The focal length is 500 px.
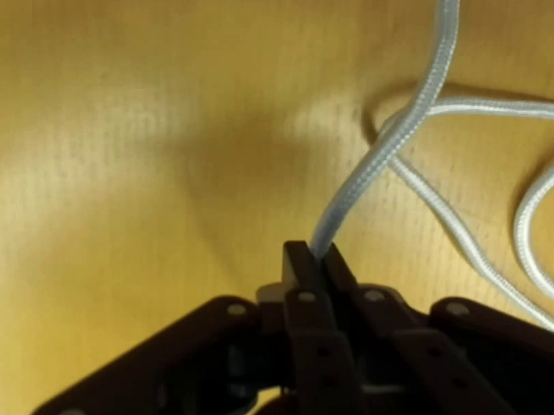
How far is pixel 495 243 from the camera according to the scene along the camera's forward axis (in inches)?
9.70

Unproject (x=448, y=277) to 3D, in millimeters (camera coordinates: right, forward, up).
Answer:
(80, 249, -33)

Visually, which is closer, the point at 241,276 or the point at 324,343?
the point at 324,343

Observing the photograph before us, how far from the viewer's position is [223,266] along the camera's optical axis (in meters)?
0.234

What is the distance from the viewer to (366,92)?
21.6cm

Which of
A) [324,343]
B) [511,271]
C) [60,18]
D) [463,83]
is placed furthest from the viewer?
[511,271]

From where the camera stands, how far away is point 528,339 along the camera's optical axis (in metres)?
0.115

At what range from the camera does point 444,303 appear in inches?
5.06

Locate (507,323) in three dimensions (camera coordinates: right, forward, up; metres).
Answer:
(0.052, 0.122, -0.027)

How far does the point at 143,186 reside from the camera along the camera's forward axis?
0.712ft

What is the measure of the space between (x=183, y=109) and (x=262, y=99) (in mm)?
34

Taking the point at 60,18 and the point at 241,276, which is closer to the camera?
the point at 60,18

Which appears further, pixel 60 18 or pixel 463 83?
pixel 463 83

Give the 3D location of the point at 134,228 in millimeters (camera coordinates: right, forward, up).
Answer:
(-65, 222, -10)

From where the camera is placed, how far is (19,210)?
0.213 meters

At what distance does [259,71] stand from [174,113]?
0.130ft

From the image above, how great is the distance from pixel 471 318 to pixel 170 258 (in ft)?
0.467

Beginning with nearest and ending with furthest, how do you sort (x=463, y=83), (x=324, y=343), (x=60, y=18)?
(x=324, y=343) < (x=60, y=18) < (x=463, y=83)

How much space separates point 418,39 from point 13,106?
16.9cm

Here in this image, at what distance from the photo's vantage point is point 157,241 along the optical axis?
0.740ft

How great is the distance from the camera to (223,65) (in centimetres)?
20.6

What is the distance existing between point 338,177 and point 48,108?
0.420 ft

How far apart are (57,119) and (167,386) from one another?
14.8cm
